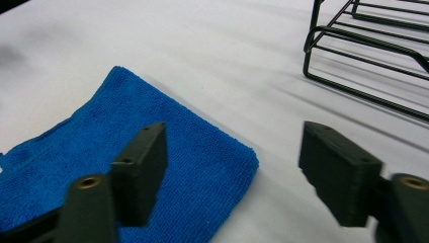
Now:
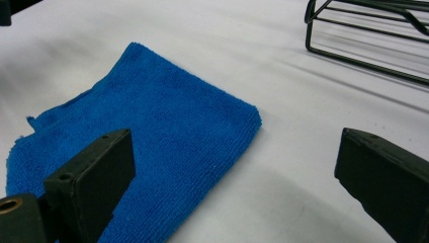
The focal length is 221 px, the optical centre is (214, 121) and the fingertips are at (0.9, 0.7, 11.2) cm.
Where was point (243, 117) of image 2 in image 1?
[239, 161]
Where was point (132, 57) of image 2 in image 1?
[115, 83]
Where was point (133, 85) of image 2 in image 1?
[116, 115]
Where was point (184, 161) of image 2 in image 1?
[174, 215]
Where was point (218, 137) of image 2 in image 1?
[211, 184]
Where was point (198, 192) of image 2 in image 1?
out of view
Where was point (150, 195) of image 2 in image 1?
out of view
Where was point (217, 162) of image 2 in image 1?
[210, 216]
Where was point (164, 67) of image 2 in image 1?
[151, 96]
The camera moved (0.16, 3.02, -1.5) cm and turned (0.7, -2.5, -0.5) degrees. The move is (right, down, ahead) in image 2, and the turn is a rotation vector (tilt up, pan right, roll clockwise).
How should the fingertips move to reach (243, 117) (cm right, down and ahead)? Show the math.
Same point in image 1: (239, 161)
Lens distortion: small
Without the rotation = (239, 161) rotated by (-0.7, 2.5, 0.5) degrees = (249, 164)
Parallax in y = 164 - 117 = 47 px
Pixels from centre = 164 - 121 = 43 px
Depth = (focal length × move down - pixels from centre × move ahead) / parallax = (221 × 3.02 - 43 × (-1.5)) / 47 = (667.42 - (-64.5)) / 47 = 731.92 / 47 = 15.6 cm
Right of the camera = (x - centre x) × depth / focal length = (243 - 214) × 15.6 / 221 = 2.0 cm
Down from the camera = (y - centre y) × depth / focal length = (117 - 121) × 15.6 / 221 = -0.3 cm
Offset = (right, down, depth) - fingertips = (2.0, -0.3, 15.6) - (0.9, 0.7, 11.2) = (1.1, -1.0, 4.4) cm
Between the fingers? no
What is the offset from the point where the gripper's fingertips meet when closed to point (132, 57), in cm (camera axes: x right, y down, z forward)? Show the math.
Same point in image 1: (115, 83)
Lens distortion: small
Without the rotation = (115, 83) rotated by (-0.7, 2.5, 0.5) degrees = (127, 86)
Parallax in y = 86 - 57 = 29 px
Pixels from centre = 86 - 121 = -35 px
Depth = (focal length × move down - pixels from centre × move ahead) / parallax = (221 × 3.02 - (-35) × (-1.5)) / 29 = (667.42 - 52.5) / 29 = 614.92 / 29 = 21.2 cm
Right of the camera = (x - centre x) × depth / focal length = (132 - 214) × 21.2 / 221 = -7.9 cm
Down from the camera = (y - centre y) × depth / focal length = (57 - 121) × 21.2 / 221 = -6.1 cm
Offset = (right, down, depth) - fingertips = (-7.9, -6.1, 21.2) - (0.9, 0.7, 11.2) = (-8.8, -6.8, 10.0) cm
Between the fingers? no
